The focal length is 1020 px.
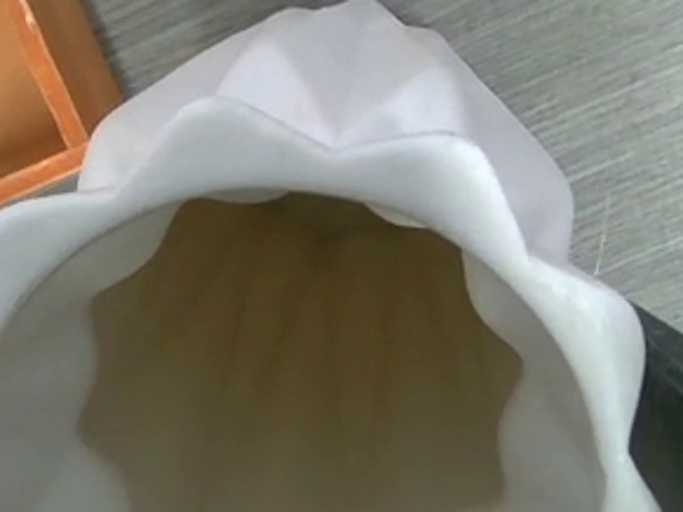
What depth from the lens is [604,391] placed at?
9.3 centimetres

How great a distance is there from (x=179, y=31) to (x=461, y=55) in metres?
0.088

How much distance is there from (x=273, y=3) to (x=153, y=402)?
20.4 centimetres

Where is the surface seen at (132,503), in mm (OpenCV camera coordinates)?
(-25, 29, 122)

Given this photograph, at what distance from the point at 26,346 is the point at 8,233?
0.055 feet

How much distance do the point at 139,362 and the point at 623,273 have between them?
0.231 meters

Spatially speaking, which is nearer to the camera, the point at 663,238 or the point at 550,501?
the point at 550,501

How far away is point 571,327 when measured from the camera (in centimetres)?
9.0

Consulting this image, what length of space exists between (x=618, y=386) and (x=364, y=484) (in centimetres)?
5.4

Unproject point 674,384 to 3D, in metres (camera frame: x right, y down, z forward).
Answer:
(0.036, 0.014, 0.112)

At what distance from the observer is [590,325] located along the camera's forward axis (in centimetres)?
9.0

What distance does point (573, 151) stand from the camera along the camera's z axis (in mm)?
321

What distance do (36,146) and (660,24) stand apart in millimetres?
199

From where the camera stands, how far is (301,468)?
0.465 feet

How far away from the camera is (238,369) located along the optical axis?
0.496 ft

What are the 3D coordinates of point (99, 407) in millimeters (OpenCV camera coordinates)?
(-29, 18, 121)

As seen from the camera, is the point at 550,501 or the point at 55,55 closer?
the point at 550,501

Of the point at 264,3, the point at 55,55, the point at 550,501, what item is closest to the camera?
the point at 550,501

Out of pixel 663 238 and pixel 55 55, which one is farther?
pixel 663 238

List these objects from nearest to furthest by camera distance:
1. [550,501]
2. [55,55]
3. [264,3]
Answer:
[550,501]
[55,55]
[264,3]

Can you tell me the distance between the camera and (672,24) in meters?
0.309

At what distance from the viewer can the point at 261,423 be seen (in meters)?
0.146

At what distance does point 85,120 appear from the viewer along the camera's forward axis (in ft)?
0.910
